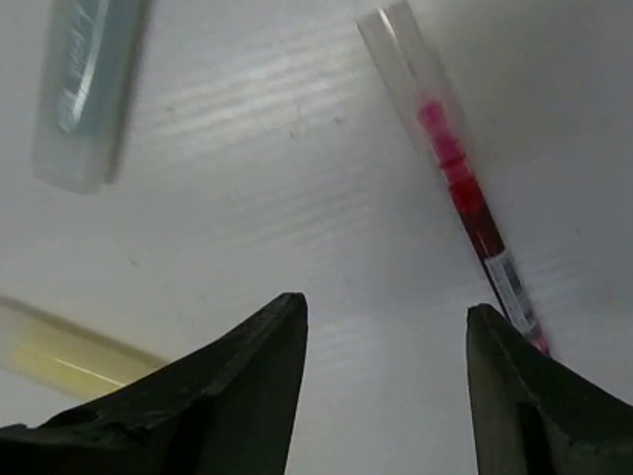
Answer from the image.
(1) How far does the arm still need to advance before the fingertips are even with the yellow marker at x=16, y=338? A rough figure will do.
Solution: around 3 cm
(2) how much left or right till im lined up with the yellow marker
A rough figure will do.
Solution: left: 14 cm
